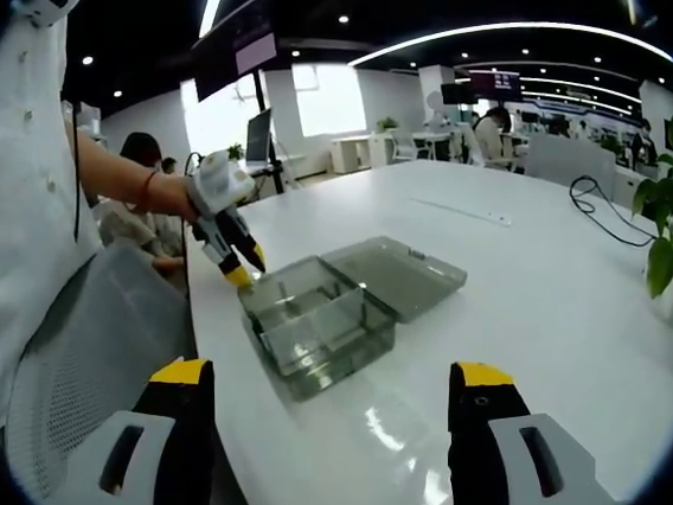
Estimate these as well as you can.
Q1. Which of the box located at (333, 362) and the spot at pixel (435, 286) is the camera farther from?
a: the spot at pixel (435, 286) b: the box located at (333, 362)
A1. a

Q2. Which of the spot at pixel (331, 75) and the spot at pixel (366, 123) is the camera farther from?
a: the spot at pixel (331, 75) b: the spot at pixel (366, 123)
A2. b

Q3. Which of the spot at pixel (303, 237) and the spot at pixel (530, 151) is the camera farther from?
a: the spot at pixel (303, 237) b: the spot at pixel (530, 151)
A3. b

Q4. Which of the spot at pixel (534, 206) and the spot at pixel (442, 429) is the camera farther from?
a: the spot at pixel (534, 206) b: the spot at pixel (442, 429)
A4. a

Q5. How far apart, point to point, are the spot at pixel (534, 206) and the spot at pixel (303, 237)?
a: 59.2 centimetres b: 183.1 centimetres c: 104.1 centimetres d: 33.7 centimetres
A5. a

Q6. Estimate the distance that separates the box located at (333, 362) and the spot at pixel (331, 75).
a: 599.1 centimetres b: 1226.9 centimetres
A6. a

